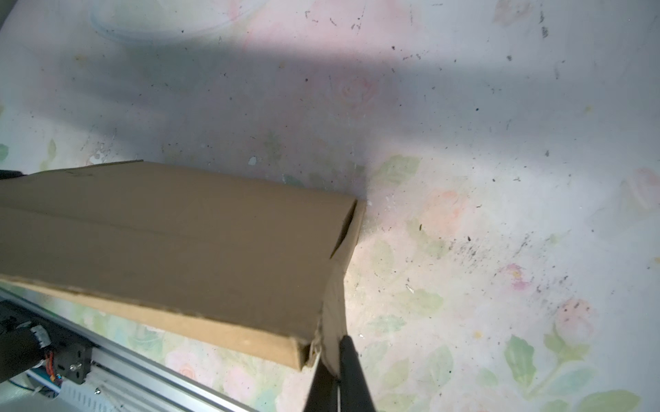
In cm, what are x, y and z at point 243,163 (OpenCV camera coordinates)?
(-11.2, -6.0, 28.4)

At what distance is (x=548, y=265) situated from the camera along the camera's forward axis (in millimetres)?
229

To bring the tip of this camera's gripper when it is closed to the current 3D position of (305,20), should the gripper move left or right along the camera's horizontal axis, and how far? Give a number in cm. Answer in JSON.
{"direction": "left", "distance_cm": 3.2}

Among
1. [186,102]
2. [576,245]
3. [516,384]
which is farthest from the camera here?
[186,102]

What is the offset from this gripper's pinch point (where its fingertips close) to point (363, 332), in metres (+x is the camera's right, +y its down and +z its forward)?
(0.034, 0.077, 0.179)

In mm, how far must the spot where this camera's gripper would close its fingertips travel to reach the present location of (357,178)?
188

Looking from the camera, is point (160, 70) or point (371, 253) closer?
point (371, 253)

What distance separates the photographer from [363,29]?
243 mm

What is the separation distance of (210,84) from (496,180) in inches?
13.29

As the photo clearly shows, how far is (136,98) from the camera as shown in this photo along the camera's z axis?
0.307 metres

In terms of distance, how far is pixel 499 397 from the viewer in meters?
0.251

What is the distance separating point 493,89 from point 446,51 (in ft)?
0.186

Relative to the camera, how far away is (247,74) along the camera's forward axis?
272 mm

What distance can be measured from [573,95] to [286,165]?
0.937ft

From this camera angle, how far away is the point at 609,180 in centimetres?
21.3

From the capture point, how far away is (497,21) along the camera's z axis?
218 millimetres

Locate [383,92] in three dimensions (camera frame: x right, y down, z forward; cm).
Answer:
(5.0, -12.1, 24.4)

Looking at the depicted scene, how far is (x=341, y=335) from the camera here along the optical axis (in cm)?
9.0

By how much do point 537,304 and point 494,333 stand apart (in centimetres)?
5.0

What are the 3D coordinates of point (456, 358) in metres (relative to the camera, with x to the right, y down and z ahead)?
(0.133, 0.147, 0.256)

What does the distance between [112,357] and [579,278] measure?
622 millimetres

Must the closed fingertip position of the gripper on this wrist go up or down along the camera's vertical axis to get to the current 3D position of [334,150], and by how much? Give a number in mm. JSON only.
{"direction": "up", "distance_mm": 118}

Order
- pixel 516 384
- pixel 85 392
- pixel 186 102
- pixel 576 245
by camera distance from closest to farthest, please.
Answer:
pixel 576 245
pixel 516 384
pixel 186 102
pixel 85 392

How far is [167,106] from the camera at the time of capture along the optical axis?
0.979 ft

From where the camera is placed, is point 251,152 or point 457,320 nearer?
point 457,320

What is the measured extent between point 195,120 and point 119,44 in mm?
144
